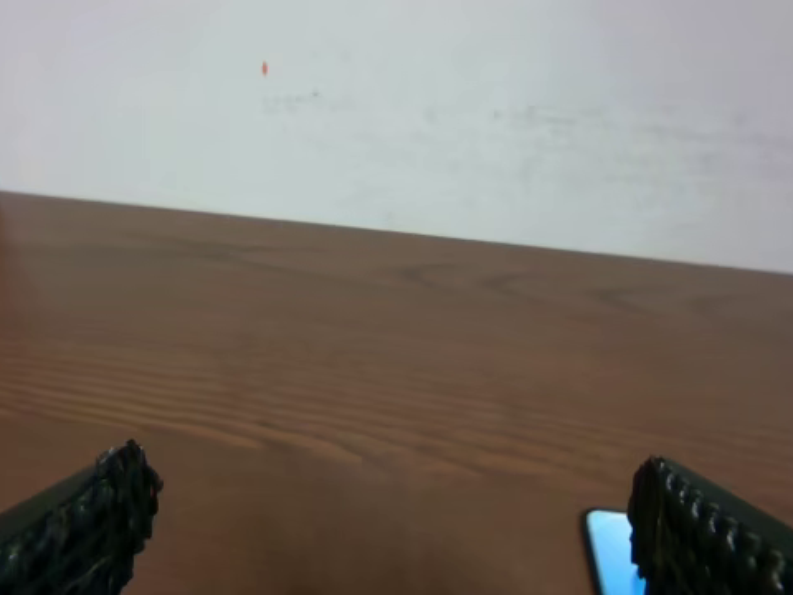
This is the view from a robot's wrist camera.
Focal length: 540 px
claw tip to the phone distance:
24.2 centimeters
